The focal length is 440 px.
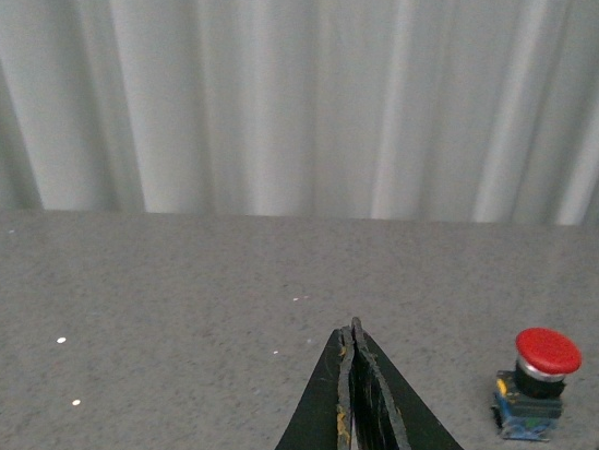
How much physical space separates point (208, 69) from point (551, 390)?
0.491 metres

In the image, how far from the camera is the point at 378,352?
0.088 m

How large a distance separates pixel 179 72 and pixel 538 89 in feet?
1.430

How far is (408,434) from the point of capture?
0.216 ft

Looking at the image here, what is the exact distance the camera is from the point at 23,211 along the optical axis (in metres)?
0.632

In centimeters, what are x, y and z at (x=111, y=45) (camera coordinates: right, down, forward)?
(-22.5, -21.5, 53.0)

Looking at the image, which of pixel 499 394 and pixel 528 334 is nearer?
pixel 528 334

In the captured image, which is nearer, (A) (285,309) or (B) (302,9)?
(A) (285,309)

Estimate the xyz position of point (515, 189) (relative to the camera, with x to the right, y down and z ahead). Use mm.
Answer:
(292, -48, 587)

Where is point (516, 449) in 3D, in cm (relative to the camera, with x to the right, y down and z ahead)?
(14.7, 15.2, 28.5)

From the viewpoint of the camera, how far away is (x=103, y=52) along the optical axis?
0.548 meters

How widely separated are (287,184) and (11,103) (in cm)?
38.2

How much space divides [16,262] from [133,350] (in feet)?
0.775

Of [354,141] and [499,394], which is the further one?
[354,141]

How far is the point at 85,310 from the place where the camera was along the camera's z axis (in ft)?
1.382

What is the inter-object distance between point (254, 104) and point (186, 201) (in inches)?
6.72

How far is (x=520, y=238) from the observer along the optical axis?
57.4 cm

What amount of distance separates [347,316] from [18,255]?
15.73 inches

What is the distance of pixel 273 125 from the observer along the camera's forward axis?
0.555 m

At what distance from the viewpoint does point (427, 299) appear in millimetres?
442

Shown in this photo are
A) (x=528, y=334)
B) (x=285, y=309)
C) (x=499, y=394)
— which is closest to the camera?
(x=528, y=334)

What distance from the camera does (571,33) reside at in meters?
0.504

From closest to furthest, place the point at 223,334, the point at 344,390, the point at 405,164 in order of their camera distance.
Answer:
the point at 344,390
the point at 223,334
the point at 405,164
